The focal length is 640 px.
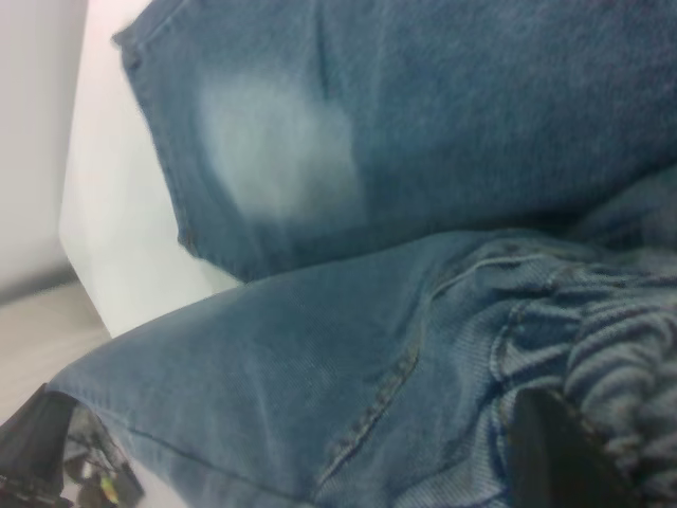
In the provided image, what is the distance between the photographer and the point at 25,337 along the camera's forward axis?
42.09 inches

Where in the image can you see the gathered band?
(624, 349)

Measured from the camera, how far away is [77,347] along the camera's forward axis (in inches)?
43.48

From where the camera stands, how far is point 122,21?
49.7 centimetres

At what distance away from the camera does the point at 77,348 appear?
3.623 ft
